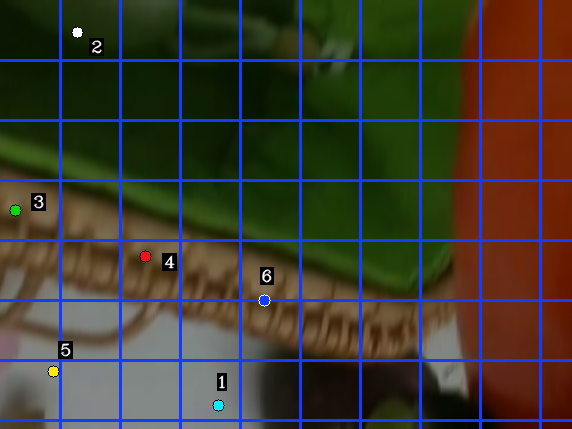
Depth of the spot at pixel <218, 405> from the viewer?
Roughly 0.405 metres from the viewpoint.
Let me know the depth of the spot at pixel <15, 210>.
About 0.202 metres from the camera.
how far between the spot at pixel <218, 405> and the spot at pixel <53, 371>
My estimate is 0.073 metres.
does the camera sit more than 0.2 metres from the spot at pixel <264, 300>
Yep.
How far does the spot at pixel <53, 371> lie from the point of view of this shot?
Depth: 0.359 metres.
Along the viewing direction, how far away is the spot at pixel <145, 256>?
Roughly 0.222 metres from the viewpoint.
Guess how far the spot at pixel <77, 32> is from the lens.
0.304 metres.
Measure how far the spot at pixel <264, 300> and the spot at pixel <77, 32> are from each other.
roughly 0.108 metres
